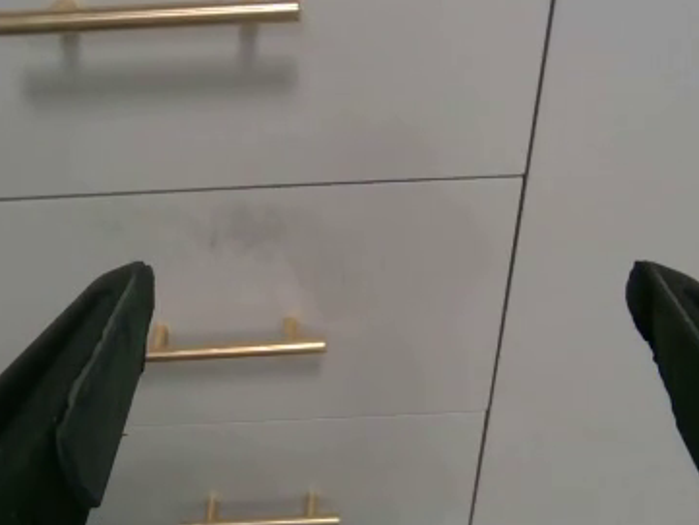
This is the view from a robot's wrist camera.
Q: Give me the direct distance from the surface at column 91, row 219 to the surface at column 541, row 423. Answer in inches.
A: Approximately 16.6 in.
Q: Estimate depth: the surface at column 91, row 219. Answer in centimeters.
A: Around 40.1 cm.
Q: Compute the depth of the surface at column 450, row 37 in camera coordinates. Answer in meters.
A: Somewhere near 0.343 m.
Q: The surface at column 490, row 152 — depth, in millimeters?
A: 390 mm, roughly.
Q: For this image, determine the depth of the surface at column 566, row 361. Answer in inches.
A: It's roughly 20.7 in from the lens.
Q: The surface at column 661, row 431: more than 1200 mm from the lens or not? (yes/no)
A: No
